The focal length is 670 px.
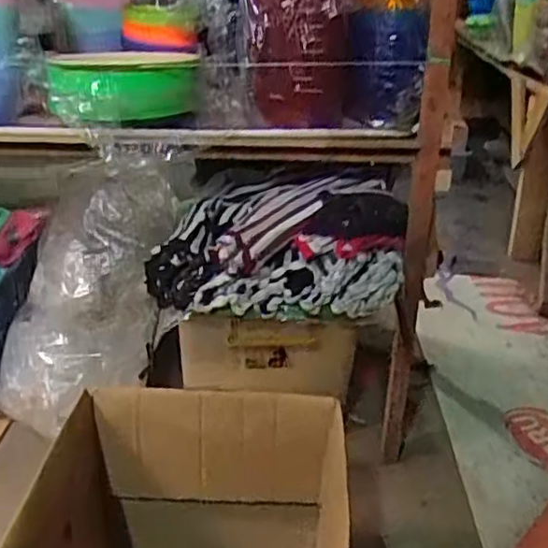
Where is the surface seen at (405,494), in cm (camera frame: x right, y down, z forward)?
(25.3, 42.3, 128.0)

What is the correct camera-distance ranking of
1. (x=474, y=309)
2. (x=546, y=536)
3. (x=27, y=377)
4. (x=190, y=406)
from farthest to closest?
(x=474, y=309), (x=27, y=377), (x=190, y=406), (x=546, y=536)

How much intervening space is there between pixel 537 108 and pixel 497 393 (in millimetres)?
898

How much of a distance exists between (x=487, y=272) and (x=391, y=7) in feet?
4.317

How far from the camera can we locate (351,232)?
3.725ft

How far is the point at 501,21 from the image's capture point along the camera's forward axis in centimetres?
243.3

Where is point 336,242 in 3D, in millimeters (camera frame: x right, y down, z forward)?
(107, -54, 1149)

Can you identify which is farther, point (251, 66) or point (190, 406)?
point (251, 66)

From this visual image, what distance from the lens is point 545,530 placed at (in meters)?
0.381

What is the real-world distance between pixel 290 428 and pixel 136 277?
0.531 m

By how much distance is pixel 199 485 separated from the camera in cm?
96.8

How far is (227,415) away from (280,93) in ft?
1.655

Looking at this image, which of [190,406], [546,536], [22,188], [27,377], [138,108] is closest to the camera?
[546,536]

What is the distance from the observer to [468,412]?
1.540m

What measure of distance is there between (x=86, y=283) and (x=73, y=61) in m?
0.438

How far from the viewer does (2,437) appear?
4.510 feet

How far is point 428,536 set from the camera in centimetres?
120.2

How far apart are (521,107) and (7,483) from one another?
1.865m

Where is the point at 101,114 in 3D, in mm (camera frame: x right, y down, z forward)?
(-261, -241, 1015)

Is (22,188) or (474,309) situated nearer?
(474,309)

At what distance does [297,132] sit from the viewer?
106.6cm

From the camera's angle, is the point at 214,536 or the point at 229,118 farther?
the point at 229,118

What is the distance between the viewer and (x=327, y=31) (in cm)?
101.9
